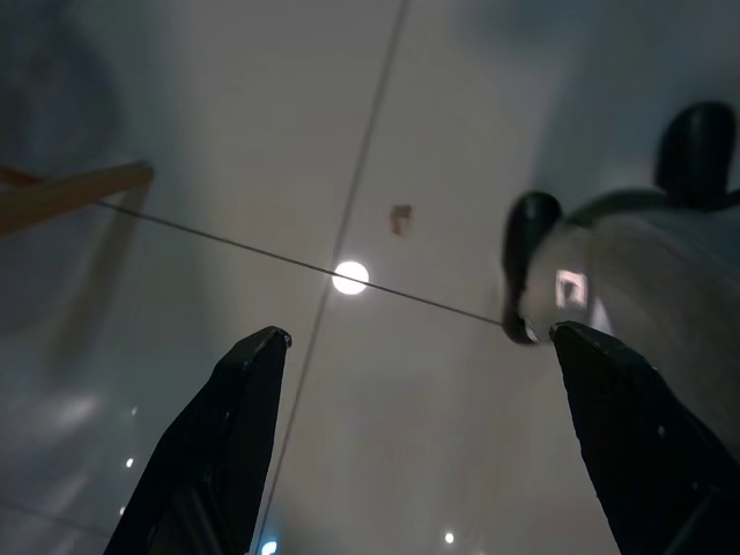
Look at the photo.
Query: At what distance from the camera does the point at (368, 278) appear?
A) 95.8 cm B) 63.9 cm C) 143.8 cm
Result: B) 63.9 cm
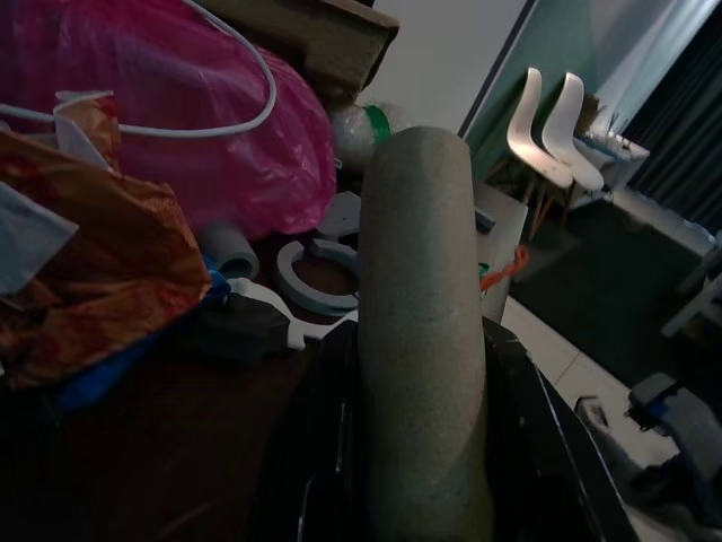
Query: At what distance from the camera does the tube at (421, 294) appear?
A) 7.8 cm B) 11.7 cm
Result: A) 7.8 cm
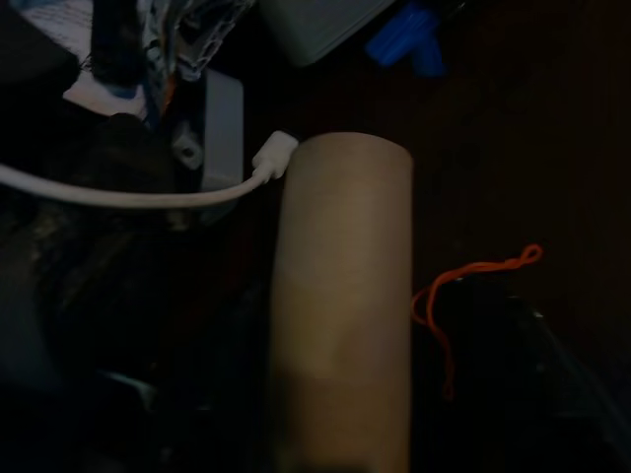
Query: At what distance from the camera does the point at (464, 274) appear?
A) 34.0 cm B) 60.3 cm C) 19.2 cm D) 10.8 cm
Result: D) 10.8 cm
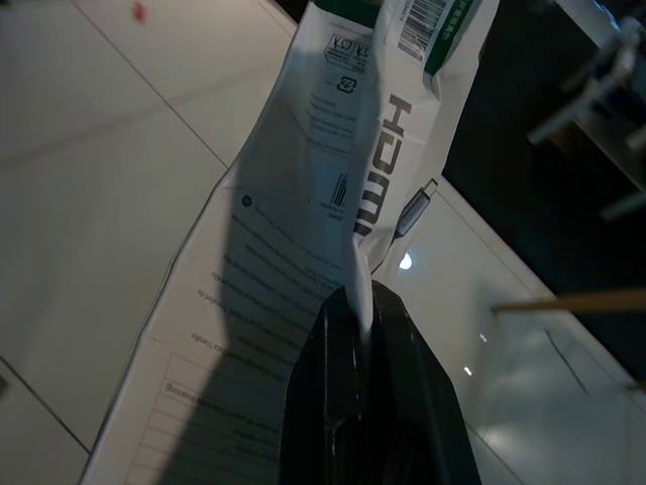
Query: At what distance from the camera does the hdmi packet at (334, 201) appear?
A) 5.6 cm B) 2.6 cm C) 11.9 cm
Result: C) 11.9 cm
